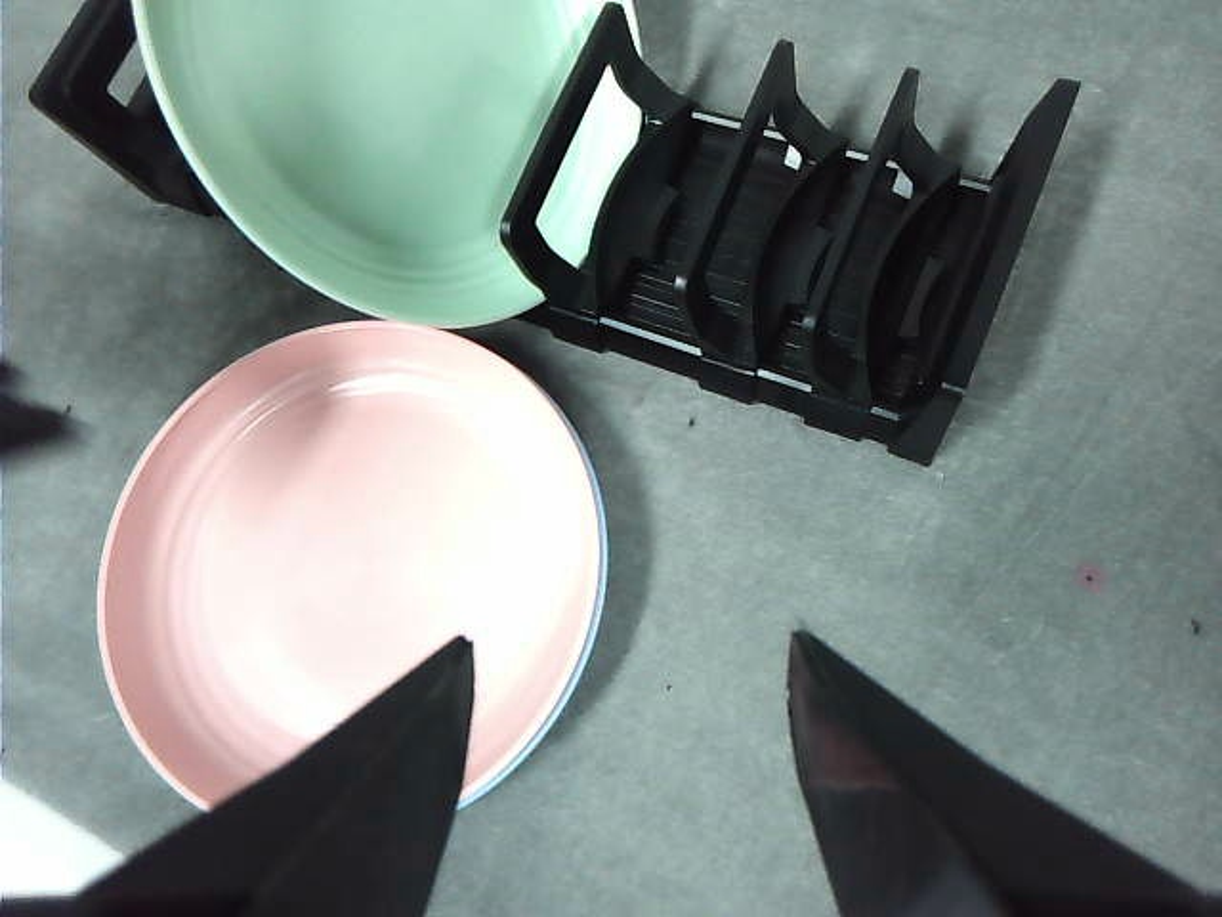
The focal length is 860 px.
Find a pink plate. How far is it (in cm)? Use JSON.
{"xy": [371, 495], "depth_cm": 36.9}
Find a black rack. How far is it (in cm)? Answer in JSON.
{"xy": [795, 237], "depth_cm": 35.5}
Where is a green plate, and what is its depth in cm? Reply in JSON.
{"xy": [363, 132], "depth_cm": 33.2}
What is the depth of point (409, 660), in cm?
34.8
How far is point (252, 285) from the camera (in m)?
0.420
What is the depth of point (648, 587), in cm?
34.6
